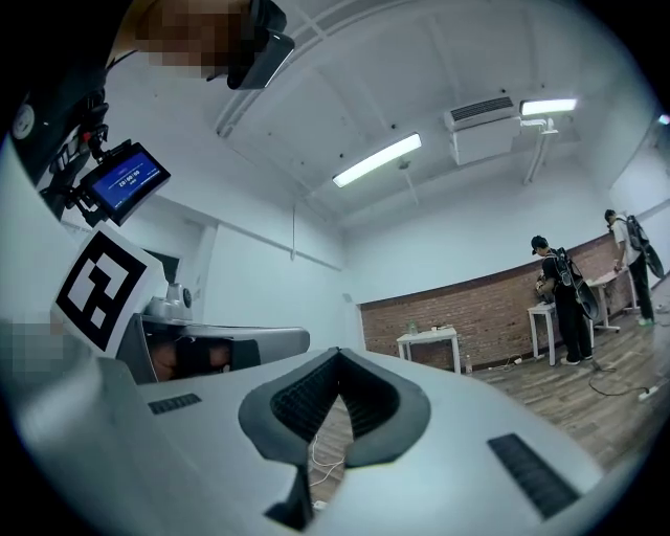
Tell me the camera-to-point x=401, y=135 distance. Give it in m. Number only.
1.77
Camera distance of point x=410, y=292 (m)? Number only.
2.55
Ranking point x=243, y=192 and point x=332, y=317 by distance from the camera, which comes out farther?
point x=332, y=317
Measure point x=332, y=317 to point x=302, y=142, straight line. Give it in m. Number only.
2.80
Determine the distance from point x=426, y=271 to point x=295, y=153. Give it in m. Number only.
2.83
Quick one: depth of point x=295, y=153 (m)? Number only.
2.01
